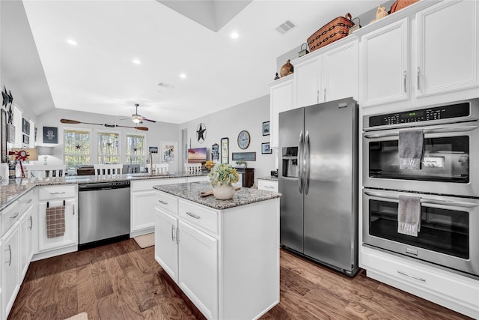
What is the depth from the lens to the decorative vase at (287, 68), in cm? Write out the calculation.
Edges: (287, 60), (287, 75)
Physical span across the line of sight ≈ 22.7 cm
Span in pixels = 75 − 60 = 15 px
Focal length ≈ 200 px
Distance from the camera = focal length × physical span ÷ span in pixels = 200 × 22.7 ÷ 15 = 302.7 cm
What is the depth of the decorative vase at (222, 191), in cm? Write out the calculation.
Edges: (212, 192), (235, 192)
Physical span across the line of sight ≈ 17.0 cm
Span in pixels = 235 − 212 = 23 px
Distance from the camera = focal length × physical span ÷ span in pixels = 200 × 17.0 ÷ 23 = 147.8 cm
